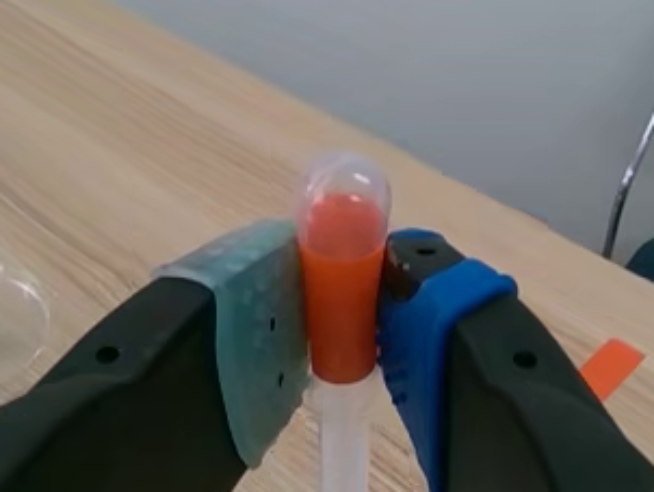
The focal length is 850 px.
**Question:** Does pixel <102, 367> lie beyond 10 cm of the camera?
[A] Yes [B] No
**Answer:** B

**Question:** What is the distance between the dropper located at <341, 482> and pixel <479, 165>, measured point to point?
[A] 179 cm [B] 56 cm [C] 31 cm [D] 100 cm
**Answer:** D

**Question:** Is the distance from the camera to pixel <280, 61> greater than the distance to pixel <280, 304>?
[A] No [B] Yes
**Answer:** B

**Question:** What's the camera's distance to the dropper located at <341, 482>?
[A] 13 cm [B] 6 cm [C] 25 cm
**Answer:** A

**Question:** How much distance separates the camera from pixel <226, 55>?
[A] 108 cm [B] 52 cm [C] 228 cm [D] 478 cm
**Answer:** A

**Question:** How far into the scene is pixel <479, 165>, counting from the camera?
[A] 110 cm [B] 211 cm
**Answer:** A

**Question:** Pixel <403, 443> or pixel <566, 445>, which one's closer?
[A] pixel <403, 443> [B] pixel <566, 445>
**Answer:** B

